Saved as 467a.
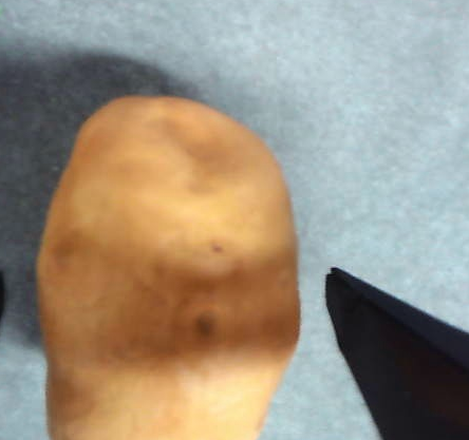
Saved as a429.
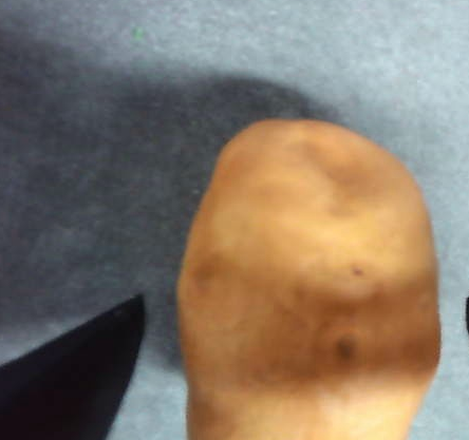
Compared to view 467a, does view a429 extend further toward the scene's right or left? Left
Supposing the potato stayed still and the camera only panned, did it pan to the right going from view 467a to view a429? No
